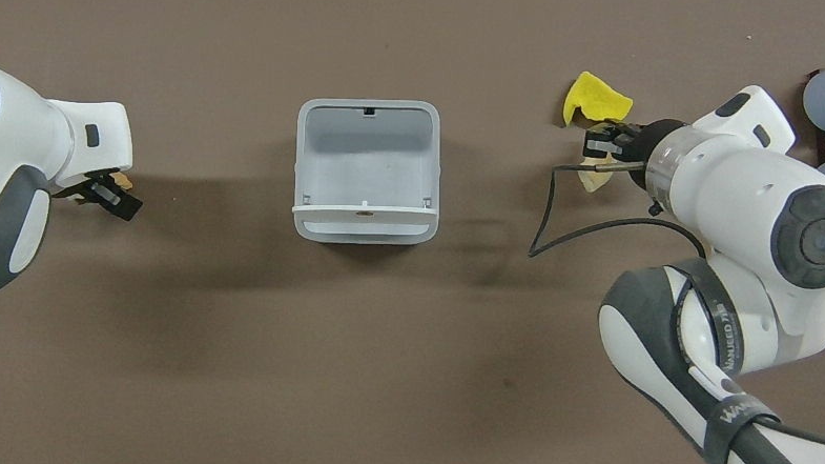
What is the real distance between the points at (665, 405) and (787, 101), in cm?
53.1
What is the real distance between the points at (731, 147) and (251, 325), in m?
0.55
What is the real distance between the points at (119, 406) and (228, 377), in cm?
13.1
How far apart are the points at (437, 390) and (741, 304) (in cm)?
39.8
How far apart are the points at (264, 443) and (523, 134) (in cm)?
48.1
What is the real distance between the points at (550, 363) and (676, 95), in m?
0.37
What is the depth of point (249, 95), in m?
0.89
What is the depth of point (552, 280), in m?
0.86
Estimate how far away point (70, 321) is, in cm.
85.0
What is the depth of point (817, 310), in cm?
53.4
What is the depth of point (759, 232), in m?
0.50
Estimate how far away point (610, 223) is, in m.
0.87
